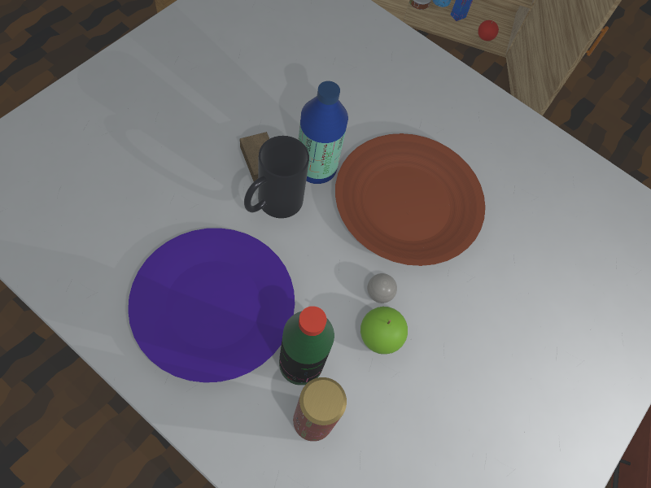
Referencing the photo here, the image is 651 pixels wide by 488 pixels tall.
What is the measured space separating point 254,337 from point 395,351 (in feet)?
0.632

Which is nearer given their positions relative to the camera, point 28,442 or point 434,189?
point 434,189

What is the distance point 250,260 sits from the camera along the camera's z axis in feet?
2.818

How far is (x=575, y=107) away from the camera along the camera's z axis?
2237 millimetres

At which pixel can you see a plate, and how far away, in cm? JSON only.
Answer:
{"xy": [211, 305], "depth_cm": 82.9}

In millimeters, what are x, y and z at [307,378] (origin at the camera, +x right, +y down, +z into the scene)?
(-24, 174, 765)

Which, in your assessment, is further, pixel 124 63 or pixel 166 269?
pixel 124 63

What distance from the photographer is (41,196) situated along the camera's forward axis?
879 millimetres

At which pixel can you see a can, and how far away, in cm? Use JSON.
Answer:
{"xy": [319, 408], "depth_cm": 65.5}

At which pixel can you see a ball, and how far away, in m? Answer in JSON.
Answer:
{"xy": [382, 288], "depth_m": 0.828}

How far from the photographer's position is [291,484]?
29.22 inches

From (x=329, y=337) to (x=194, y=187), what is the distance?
1.200 feet

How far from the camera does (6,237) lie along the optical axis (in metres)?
0.846

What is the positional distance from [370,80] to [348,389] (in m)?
0.543

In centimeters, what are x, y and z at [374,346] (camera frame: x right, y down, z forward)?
(6.6, 13.6, 79.0)

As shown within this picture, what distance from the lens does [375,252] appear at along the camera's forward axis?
2.856ft

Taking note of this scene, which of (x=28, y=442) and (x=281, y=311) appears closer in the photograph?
(x=281, y=311)

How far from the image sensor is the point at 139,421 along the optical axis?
158.3 cm

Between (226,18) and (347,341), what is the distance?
632 millimetres

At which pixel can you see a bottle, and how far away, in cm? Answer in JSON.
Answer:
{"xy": [323, 132], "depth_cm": 82.3}

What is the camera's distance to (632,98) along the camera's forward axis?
2.289 meters
